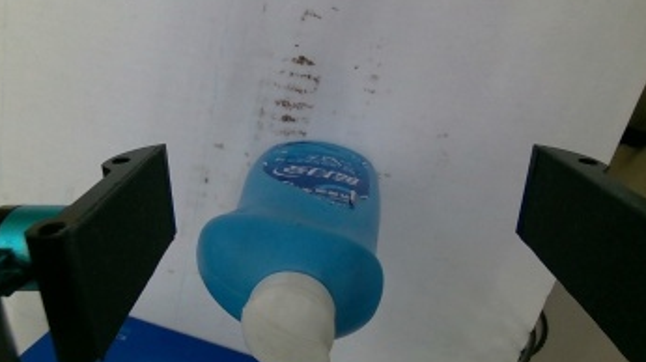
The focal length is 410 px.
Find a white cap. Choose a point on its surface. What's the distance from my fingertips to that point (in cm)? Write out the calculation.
Where the fingertips would meet: pixel (344, 181), depth ~ 11.4 cm
White cap: pixel (288, 308), depth ~ 13.4 cm
Ahead = object depth - fingertip depth = 13.4 - 11.4 = 2.0 cm
Right of the fingertips ~ -1.7 cm
Down from the fingertips ~ 4.3 cm
Straight-line distance = sqrt(ahead**2 + right**2 + down**2) = sqrt(2.0**2 + (-1.7)**2 + 4.3**2) = 5.0 cm
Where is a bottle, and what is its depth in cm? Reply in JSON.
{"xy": [288, 265], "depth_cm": 15.4}
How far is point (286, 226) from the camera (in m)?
0.17
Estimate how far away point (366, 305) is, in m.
0.16
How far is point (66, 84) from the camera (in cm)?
33.0
